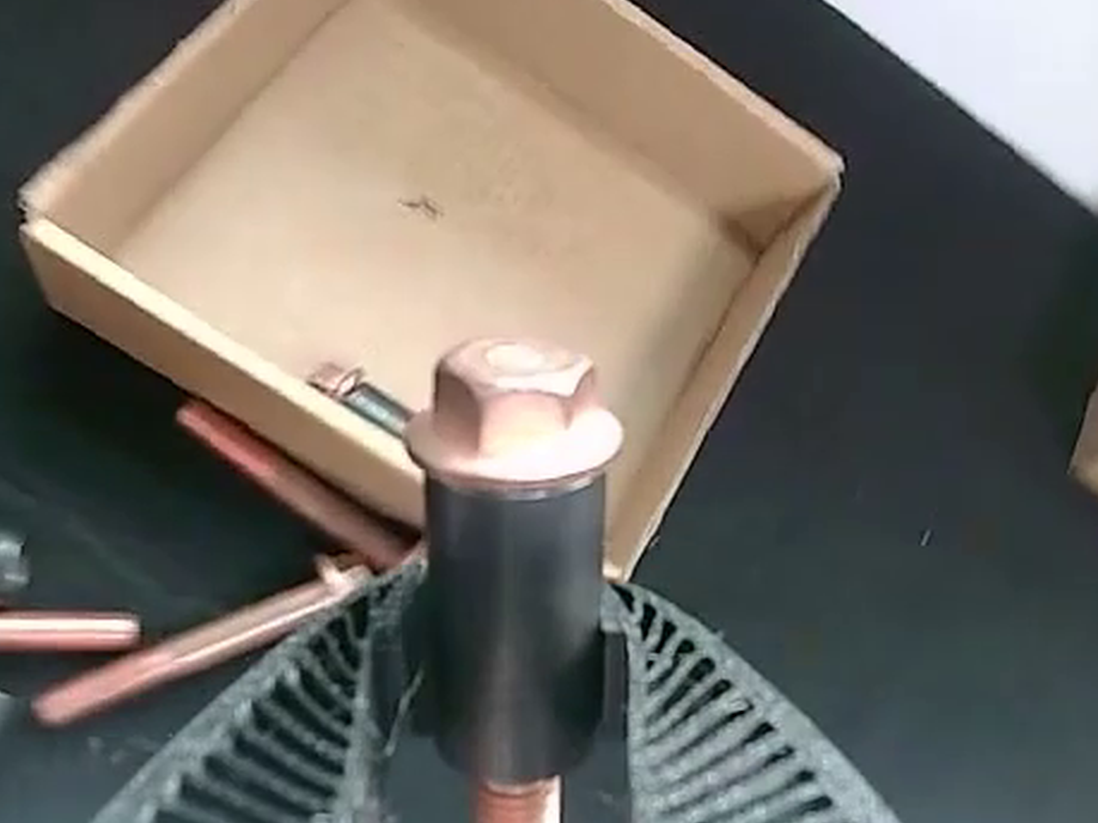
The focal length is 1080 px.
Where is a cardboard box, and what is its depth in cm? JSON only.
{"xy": [424, 142], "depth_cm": 32.4}
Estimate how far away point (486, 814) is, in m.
0.13
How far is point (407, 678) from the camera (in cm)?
11.6
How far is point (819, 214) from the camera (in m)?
0.32
